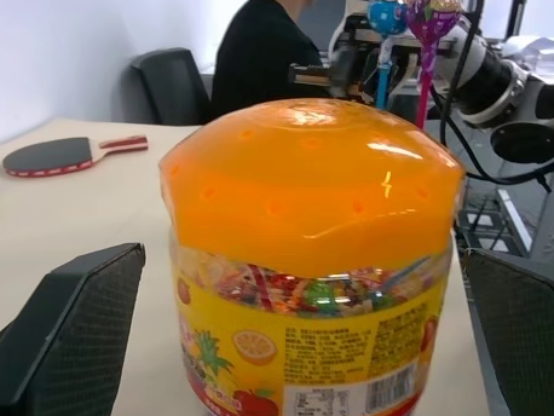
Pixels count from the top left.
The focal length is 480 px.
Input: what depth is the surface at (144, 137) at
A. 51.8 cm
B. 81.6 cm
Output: B. 81.6 cm
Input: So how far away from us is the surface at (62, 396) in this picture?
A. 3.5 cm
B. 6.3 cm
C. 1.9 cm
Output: B. 6.3 cm
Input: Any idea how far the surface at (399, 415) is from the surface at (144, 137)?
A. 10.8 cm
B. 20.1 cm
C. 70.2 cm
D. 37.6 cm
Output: C. 70.2 cm
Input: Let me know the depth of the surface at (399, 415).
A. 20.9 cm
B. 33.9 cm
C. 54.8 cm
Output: A. 20.9 cm
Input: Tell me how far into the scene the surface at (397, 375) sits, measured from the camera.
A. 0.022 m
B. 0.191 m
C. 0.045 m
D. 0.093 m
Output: B. 0.191 m
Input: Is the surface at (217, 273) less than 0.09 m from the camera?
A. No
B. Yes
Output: A. No
